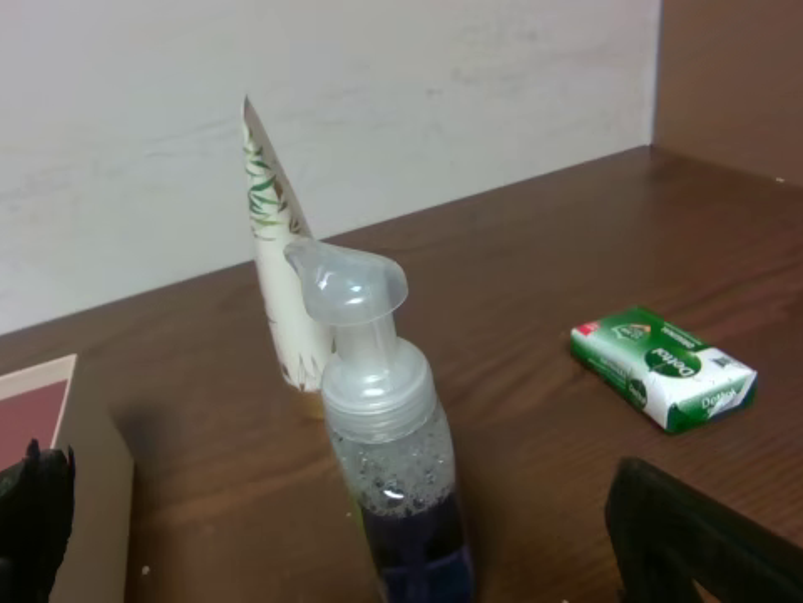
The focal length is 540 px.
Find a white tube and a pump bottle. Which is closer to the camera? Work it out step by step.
White tube: pixel (278, 252), depth ≈ 31.2 cm
Pump bottle: pixel (385, 438), depth ≈ 18.1 cm
Compare the depths: 18.1 < 31.2
Closer: pump bottle
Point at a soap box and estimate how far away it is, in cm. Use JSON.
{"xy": [664, 369], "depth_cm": 30.5}
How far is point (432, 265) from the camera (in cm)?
52.9
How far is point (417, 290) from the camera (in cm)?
49.3
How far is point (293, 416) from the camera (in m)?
0.379
